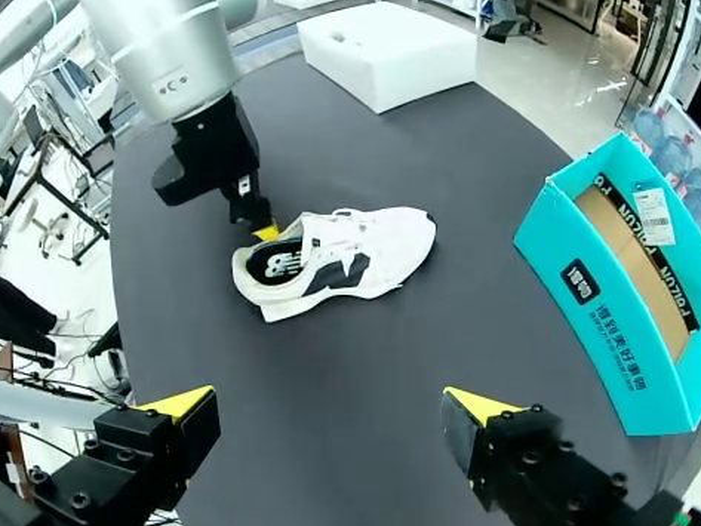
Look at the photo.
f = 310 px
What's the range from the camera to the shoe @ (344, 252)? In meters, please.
0.394
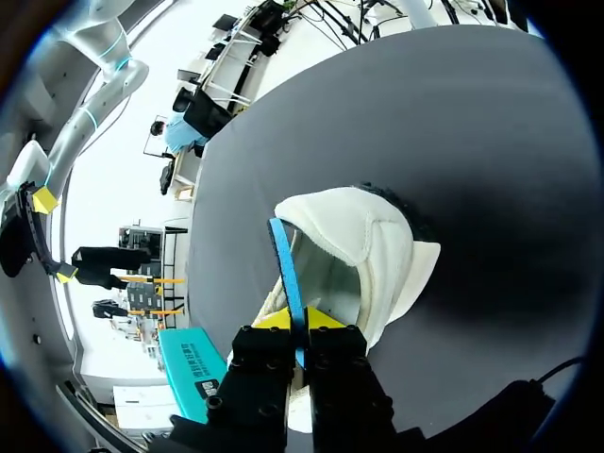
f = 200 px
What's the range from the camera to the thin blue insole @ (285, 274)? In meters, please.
0.102
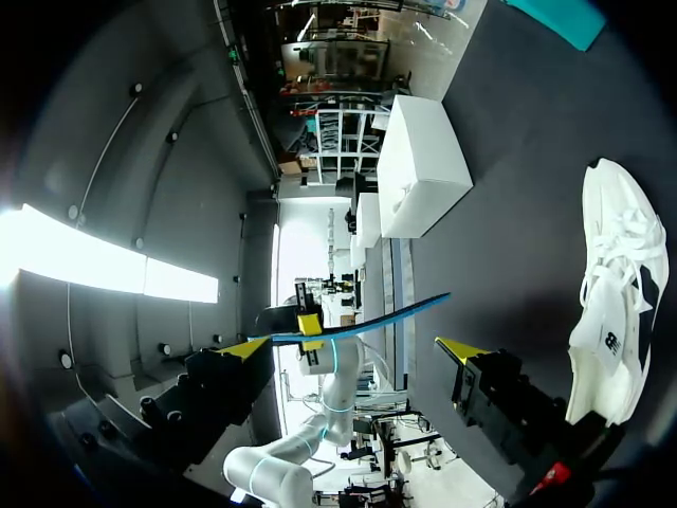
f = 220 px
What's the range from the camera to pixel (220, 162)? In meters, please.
3.473
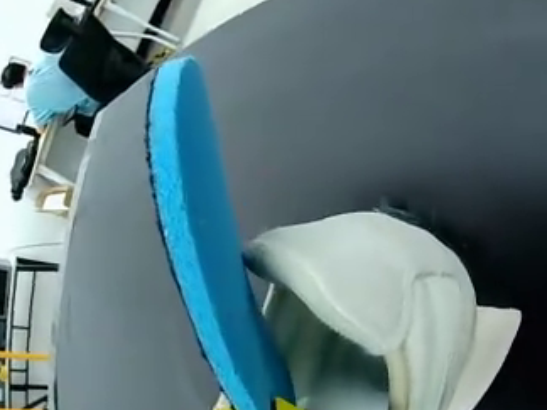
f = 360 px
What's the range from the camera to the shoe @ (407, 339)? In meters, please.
0.086
